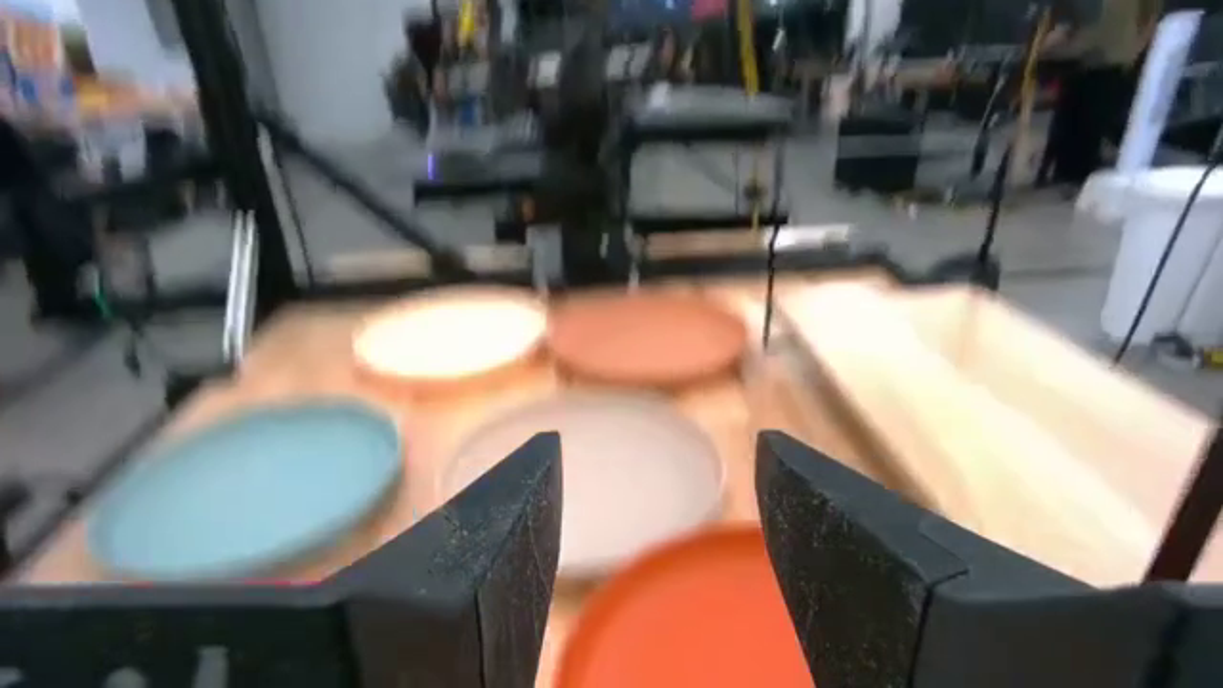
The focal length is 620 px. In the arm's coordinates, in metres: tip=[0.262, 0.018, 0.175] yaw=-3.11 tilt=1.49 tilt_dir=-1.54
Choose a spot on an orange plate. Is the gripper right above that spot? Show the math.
Orange plate: at (669, 612)
Going straight down, the gripper lands: below the image
Error right in the image ≈ 0.013 m
Error up in the image ≈ 0.127 m
Image right, in the arm's axes = (cos(yaw), sin(yaw)) = (cos(-3.11), sin(-3.11)) = (-1.000, -0.032)
Image up, in the arm's axes = (-sin(yaw), cos(yaw)) = (0.032, -1.000)
Move = error right × image right + error up × image up = 0.013 × (-1.000, -0.032) + 0.127 × (0.032, -1.000) = (-0.009, -0.127) m
Target = tip + move = (0.262, 0.018) + (-0.009, -0.127) = (0.253, -0.109) m
Distance to move = √((-0.009)² + (-0.127)²) = 0.127 m
Lined up (within 0.02 m)? 0.127 ≥ 0.02, so no
